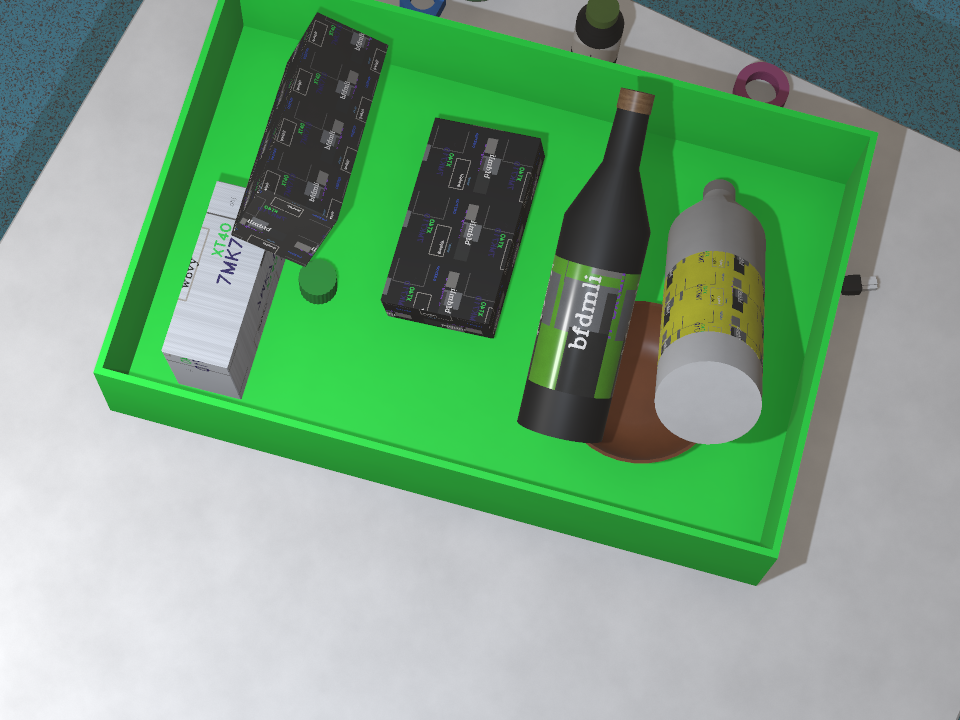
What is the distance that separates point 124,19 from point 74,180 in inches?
41.30

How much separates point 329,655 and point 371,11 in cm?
57.7

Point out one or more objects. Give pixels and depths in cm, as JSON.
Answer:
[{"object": "cap", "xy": [318, 282], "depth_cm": 206.8}, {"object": "plug", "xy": [858, 284], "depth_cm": 210.1}]

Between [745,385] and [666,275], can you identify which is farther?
[666,275]

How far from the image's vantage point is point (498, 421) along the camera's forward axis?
2.06 m

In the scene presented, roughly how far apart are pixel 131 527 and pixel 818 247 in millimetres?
680

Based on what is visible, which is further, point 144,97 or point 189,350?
point 144,97

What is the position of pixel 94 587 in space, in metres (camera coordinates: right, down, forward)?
(-0.339, 0.200, 2.011)

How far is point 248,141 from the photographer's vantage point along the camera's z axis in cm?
213.3

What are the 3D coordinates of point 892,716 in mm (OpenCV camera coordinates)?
(361, 312, 2002)

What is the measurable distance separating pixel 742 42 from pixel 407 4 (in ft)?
3.53

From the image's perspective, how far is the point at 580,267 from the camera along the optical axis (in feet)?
6.34

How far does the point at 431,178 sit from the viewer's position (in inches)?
82.05

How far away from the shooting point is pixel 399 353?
2.08m

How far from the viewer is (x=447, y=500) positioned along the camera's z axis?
203.8 centimetres

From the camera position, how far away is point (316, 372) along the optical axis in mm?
2071

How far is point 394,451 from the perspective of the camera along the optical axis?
193.2 centimetres

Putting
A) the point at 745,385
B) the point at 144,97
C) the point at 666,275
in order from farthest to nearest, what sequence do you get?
the point at 144,97 → the point at 666,275 → the point at 745,385
